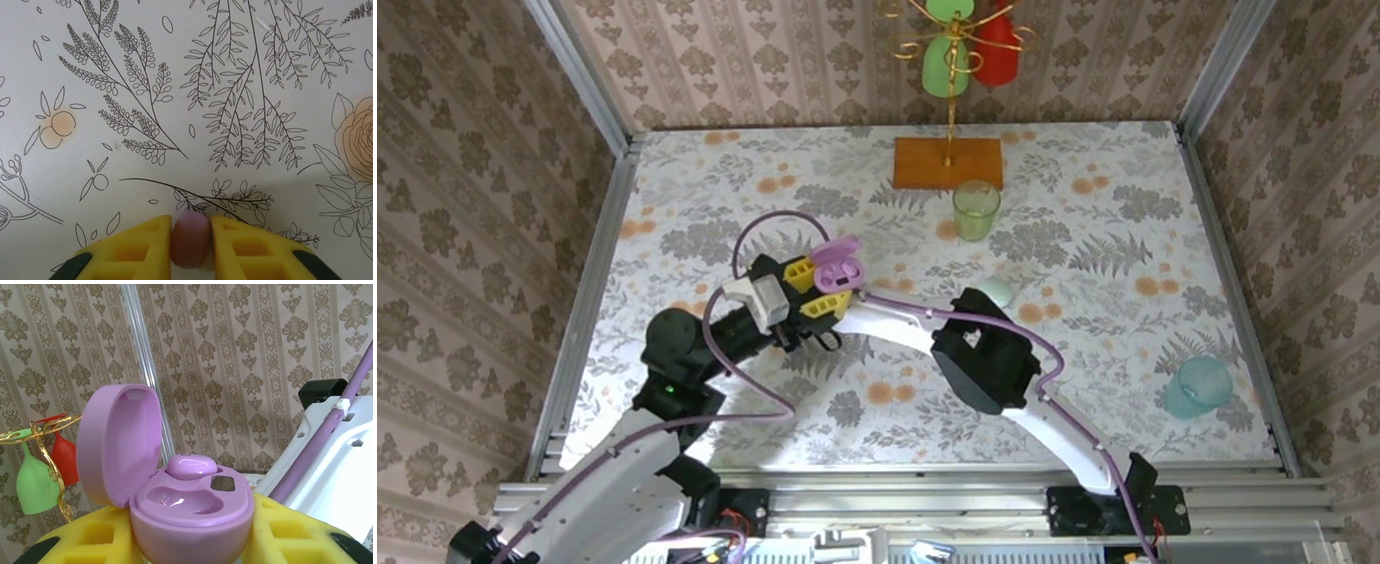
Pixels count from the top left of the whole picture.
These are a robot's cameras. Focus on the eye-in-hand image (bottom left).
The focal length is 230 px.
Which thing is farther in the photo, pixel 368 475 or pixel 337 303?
pixel 337 303

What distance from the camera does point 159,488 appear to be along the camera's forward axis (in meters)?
0.079

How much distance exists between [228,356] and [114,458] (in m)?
0.748

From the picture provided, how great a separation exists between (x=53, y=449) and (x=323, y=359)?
0.751 meters

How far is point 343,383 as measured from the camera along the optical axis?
0.586 ft

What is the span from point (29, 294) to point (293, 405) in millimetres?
790

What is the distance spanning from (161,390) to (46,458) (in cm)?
54.7

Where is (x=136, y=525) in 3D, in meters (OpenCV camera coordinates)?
(-0.014, 0.028, 0.064)

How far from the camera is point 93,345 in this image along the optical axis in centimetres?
74.9

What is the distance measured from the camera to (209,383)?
32.62 inches

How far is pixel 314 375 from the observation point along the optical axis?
0.659m

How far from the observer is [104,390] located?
6.7 centimetres

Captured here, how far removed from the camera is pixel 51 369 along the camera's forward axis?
63.0 cm

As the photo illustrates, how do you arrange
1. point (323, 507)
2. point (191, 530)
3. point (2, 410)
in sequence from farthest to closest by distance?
point (2, 410) > point (323, 507) > point (191, 530)

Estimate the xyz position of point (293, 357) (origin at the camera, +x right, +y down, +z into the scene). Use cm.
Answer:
(31.4, -19.5, 67.3)

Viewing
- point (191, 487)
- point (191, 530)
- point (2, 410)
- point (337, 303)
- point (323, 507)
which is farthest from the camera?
point (337, 303)

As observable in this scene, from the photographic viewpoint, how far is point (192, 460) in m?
0.091

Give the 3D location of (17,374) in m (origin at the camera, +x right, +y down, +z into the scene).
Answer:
(-0.408, -0.119, 0.562)

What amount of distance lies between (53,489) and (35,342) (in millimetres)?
378

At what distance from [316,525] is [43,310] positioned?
77.3cm

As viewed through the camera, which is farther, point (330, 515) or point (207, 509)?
point (330, 515)

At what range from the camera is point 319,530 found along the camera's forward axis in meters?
0.062

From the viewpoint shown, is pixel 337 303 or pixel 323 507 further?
pixel 337 303
